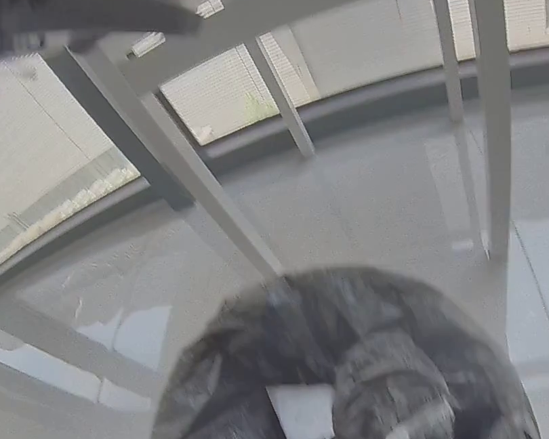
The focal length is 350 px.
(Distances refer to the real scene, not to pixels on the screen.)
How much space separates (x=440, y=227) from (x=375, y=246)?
107 mm

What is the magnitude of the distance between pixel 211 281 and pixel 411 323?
544mm

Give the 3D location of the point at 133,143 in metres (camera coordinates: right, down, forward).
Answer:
(-0.316, -0.175, 0.805)

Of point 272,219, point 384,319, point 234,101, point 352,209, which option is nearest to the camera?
point 384,319

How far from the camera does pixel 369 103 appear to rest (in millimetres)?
745

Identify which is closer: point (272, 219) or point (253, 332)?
point (253, 332)

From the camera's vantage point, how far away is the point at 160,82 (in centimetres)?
33.7

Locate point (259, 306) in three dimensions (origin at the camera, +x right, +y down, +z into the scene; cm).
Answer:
(-1.1, 5.8, 23.5)

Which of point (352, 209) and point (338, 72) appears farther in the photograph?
point (338, 72)

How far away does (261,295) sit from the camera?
9.36 inches

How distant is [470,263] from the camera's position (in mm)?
433

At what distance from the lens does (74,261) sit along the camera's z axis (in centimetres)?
110.8

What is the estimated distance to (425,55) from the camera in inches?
28.64

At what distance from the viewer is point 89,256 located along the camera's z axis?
1063 millimetres

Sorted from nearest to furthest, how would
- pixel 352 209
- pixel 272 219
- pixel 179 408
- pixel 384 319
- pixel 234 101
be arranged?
pixel 384 319 < pixel 179 408 < pixel 352 209 < pixel 272 219 < pixel 234 101

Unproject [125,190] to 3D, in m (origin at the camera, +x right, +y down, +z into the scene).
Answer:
(-0.447, -0.098, 1.067)

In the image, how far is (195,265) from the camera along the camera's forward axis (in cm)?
73.6

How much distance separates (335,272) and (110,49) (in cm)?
28.7

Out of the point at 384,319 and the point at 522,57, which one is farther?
the point at 522,57

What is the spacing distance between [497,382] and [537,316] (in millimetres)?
299

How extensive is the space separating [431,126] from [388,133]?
0.092 metres

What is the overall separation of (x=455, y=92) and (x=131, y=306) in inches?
31.72

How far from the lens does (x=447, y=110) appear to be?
2.294 ft
